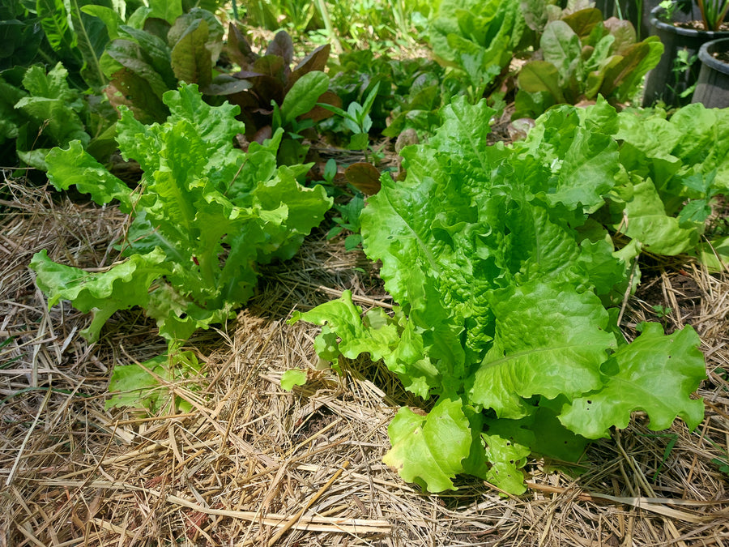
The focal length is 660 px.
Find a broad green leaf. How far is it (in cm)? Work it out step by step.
Location: (644, 385)
Edge pixels: (568, 427), (699, 352)
Size in pixels = √((699 - 568)² + (427 - 352)²) = 151 px
True size ≈ 11.5 cm
Depth = focal length · true size / size in pixels = 660 · 11.5 / 151 = 50.3 cm
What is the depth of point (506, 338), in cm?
56.1
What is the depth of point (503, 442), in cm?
56.9
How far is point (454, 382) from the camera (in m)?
0.590
